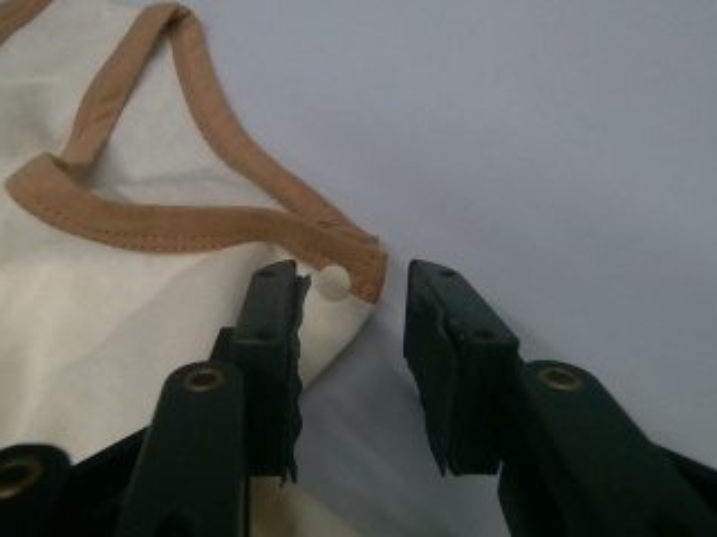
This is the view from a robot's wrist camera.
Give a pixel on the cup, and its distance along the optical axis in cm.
not in frame
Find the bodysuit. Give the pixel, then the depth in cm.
5,294, 12.1 cm
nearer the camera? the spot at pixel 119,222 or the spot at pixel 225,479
the spot at pixel 225,479
